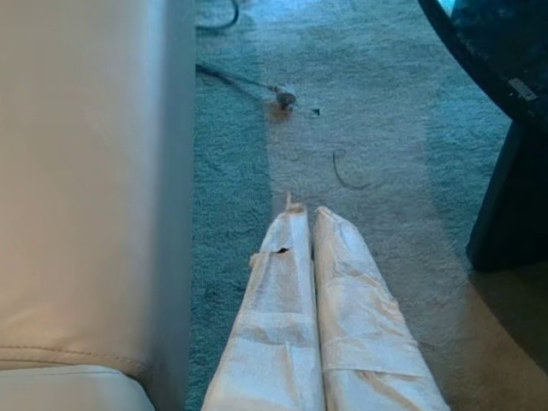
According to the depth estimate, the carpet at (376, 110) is 104.6cm from the camera.
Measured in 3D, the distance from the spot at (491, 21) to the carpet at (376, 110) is 55.3cm.
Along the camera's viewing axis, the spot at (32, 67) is 43.4cm out.
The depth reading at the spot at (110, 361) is 31.8cm.
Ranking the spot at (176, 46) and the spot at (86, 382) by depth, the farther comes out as the spot at (176, 46).
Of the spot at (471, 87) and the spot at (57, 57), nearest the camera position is the spot at (57, 57).
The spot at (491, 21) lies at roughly 49.3cm from the camera.
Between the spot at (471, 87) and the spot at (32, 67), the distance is 87.0cm.
